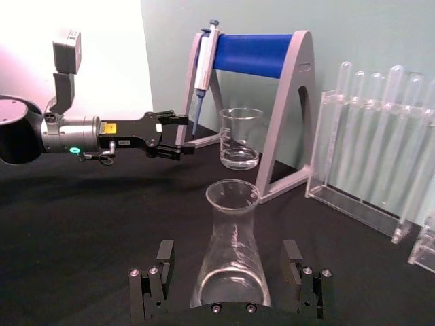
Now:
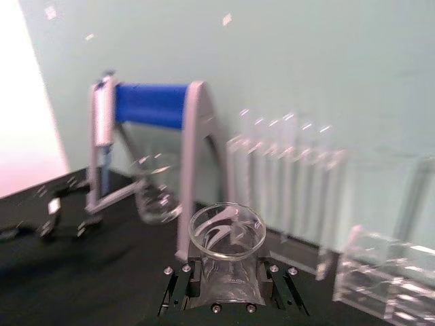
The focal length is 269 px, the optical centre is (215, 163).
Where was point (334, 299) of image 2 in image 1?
[411, 261]
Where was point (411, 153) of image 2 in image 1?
out of view
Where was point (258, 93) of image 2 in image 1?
[363, 48]
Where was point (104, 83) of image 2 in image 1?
[210, 31]
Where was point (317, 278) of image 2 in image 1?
[393, 241]
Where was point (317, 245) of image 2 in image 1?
[396, 215]
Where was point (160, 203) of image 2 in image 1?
[239, 153]
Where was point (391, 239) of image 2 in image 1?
out of view
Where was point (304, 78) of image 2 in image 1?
[423, 30]
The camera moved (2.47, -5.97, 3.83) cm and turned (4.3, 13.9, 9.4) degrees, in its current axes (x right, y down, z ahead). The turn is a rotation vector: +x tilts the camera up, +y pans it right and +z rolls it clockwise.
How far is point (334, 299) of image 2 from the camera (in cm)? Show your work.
In image 1: (411, 261)
Lens distortion: small
With the camera's turn undone = (411, 261) rotated by (-4.3, -13.9, -9.4) degrees = (341, 244)
Shift in y = 244 − 299 = -55 px
Pixels from centre = 244 − 163 = 81 px
Depth = (focal length × move down − pixels from centre × move ahead) ÷ shift = (269 × (-5.97) − 81 × 3.83) ÷ (-55) = (-1605.93 − 310.23) ÷ (-55) = -1916.16 ÷ (-55) = 34.8 cm
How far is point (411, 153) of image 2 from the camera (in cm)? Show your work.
In image 1: out of view, so can't triangulate
Depth by eye ≈ 32.3 cm
